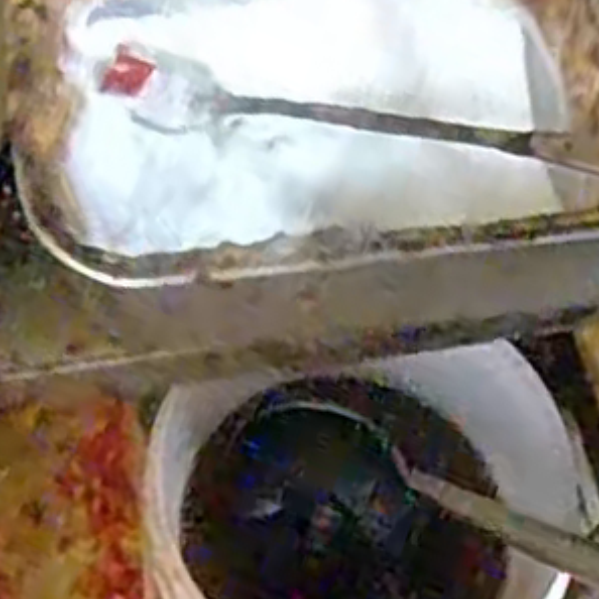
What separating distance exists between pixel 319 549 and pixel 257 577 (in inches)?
1.40

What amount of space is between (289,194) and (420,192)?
3.5 centimetres

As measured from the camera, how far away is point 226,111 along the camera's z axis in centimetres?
33.8

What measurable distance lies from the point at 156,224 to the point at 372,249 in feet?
0.259

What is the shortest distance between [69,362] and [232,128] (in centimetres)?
7.8

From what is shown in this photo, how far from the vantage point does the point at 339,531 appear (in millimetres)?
668

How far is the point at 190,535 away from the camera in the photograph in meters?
0.656

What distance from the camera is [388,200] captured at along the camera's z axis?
0.336 meters

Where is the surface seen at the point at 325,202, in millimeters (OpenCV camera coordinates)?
(7, -26, 335)

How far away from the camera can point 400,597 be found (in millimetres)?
661

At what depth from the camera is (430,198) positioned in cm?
33.7

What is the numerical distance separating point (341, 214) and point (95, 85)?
0.246 ft

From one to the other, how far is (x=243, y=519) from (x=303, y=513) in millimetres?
32

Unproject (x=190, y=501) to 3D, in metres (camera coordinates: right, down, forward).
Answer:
(-0.056, 0.104, 0.658)

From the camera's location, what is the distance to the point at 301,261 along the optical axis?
0.862ft

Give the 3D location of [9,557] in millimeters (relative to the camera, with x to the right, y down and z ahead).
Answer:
(-195, 173, 850)

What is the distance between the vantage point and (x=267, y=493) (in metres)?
0.666

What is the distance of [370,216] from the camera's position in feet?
1.103
